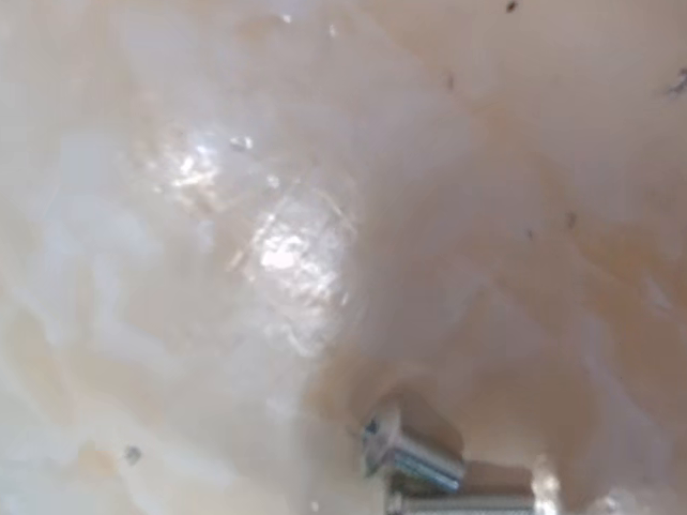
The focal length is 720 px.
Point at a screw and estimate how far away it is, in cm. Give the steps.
Position in the image: (393, 448)
Opposite edges: (362, 435), (454, 453)
Size in the image = sqrt((454 - 362)**2 + (453 - 435)**2) = 94 px
True size ~ 1.4 cm
Distance = focal length * true size / size in the image = 720 * 1.4 / 94 = 10.7 cm
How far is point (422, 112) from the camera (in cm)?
9.7
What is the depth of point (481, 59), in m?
0.094
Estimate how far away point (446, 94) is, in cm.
9.6
